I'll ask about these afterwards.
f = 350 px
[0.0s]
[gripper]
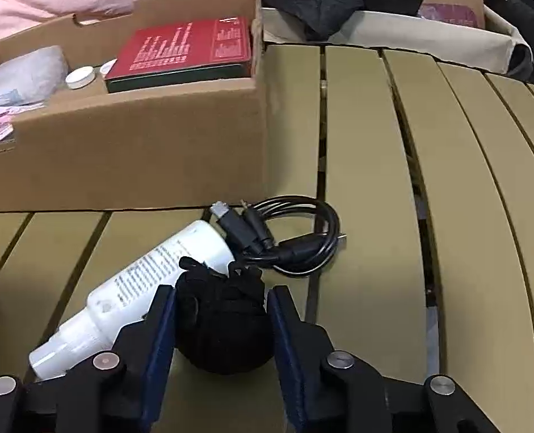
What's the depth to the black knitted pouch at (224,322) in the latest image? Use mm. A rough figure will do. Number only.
107
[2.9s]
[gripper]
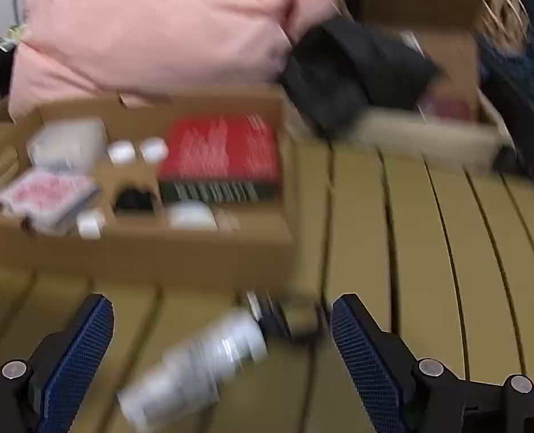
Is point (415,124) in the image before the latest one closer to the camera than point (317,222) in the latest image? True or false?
True
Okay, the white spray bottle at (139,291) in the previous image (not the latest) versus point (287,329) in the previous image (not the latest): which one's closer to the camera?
point (287,329) in the previous image (not the latest)
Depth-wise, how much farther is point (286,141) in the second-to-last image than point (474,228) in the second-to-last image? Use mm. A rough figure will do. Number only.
52
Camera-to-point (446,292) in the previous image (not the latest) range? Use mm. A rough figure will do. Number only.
146
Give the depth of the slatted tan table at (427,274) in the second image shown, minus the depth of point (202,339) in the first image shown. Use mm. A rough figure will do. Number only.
161
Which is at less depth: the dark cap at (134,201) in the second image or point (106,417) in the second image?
point (106,417) in the second image
